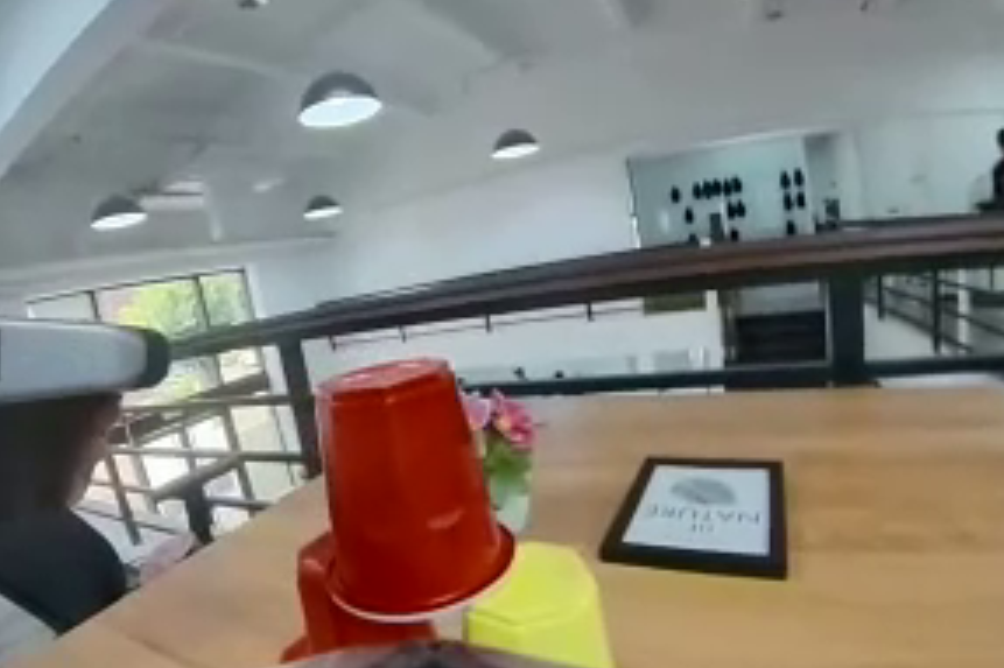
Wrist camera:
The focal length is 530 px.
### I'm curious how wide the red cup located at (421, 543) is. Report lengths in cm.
That'd be about 5cm.

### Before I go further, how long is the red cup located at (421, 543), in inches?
3in or so.

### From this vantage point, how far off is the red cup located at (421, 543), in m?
It's roughly 0.17m from the lens.

